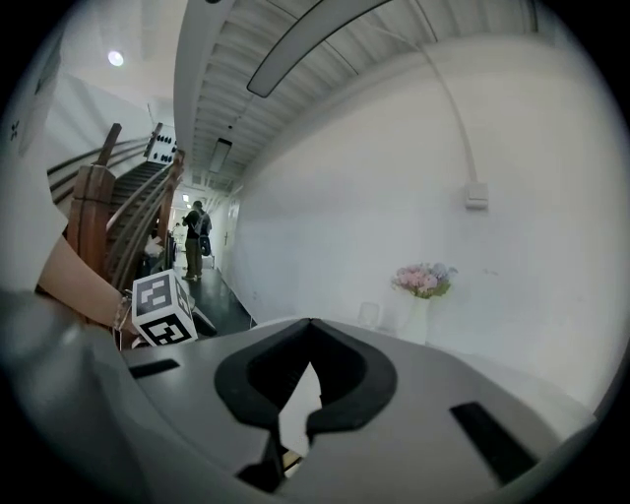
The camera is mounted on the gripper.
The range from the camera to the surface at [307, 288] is 102.2 cm.
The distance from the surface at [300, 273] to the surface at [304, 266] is 7.0 cm.
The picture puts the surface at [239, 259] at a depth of 234.2 cm.
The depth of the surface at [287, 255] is 125.4 cm.
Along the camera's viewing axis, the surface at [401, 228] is 60.2 cm out.
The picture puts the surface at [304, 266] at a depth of 107.1 cm.
